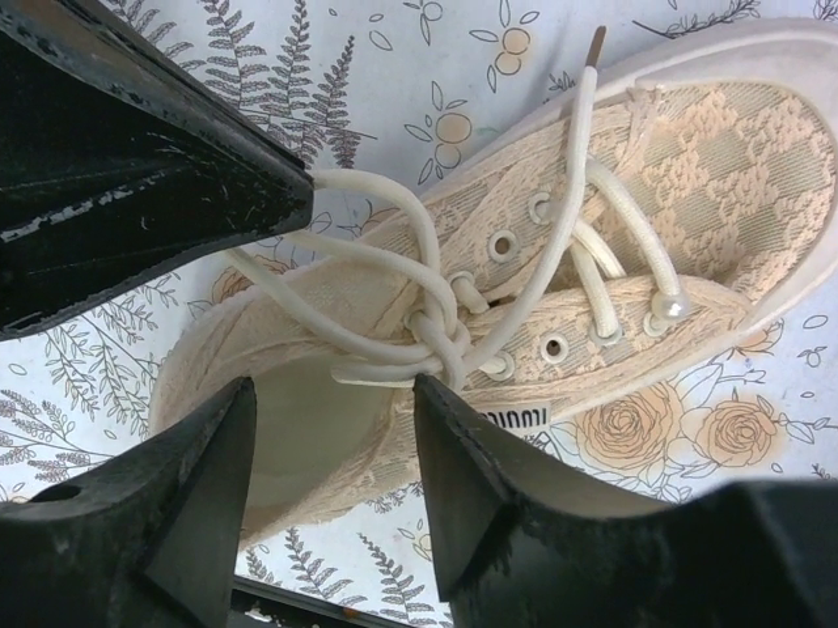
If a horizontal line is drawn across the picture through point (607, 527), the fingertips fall above it.
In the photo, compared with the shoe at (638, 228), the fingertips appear lower.
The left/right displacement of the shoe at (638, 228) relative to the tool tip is 8.1 centimetres to the right.
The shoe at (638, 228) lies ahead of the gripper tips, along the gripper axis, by 3.4 centimetres.
